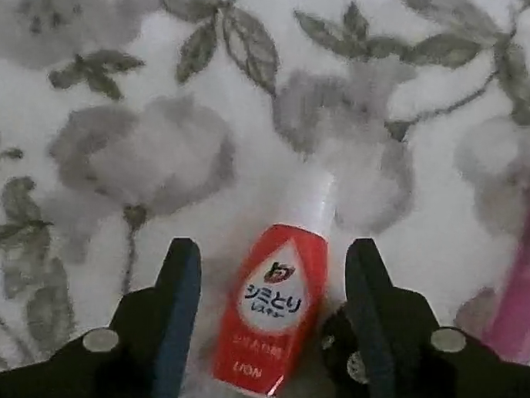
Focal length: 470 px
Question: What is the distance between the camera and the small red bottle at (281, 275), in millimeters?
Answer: 136 mm

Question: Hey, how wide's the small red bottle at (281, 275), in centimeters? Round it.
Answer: 3 cm

